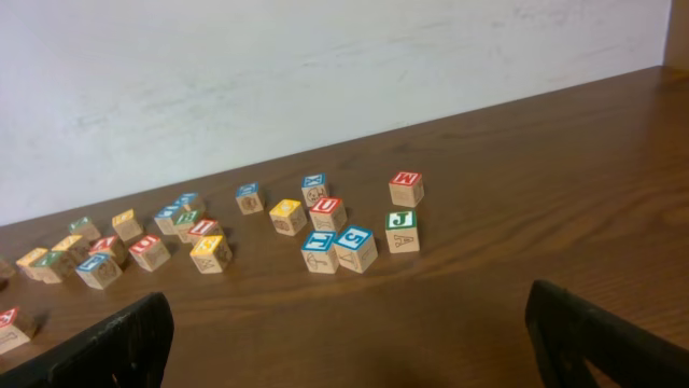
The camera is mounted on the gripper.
A gripper closing on the block at column 355, row 243 needs an opening of about 43 millimetres.
The block at column 355, row 243 has a depth from the camera of 335 millimetres.
